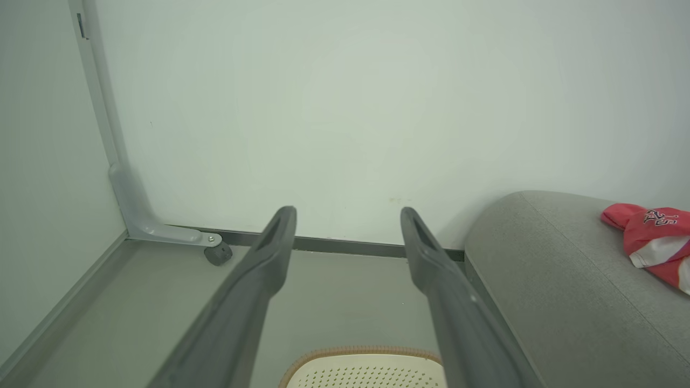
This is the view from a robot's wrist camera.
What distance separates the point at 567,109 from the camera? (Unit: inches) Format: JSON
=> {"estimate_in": 23}
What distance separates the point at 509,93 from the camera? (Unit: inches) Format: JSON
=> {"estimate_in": 21}
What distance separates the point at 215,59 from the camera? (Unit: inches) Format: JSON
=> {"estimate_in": 18}
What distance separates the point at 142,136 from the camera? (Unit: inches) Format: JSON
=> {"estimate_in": 21}
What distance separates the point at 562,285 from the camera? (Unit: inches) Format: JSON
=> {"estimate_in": 18}
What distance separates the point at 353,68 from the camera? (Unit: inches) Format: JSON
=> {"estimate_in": 19}
